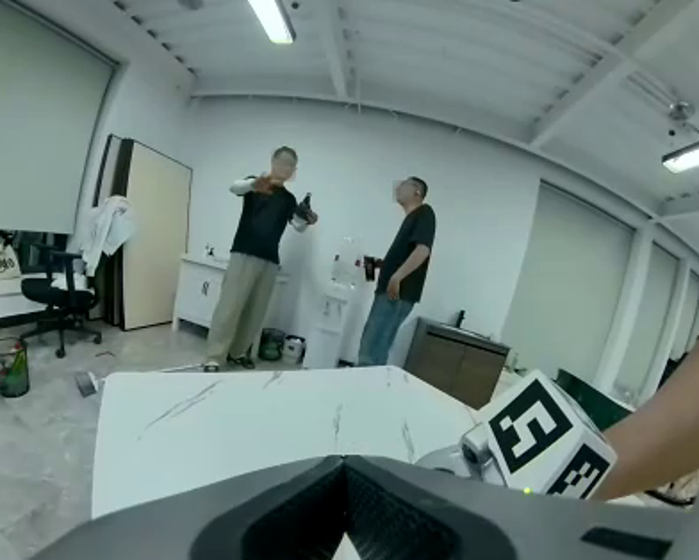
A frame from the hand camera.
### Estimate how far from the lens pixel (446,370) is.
2.2 m

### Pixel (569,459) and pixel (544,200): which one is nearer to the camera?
pixel (569,459)

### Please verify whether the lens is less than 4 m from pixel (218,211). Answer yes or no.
yes

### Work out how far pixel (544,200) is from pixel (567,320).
1.4 m

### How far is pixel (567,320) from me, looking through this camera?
2.7 m

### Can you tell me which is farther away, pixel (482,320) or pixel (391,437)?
pixel (482,320)

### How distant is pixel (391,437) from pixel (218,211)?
3.3 m

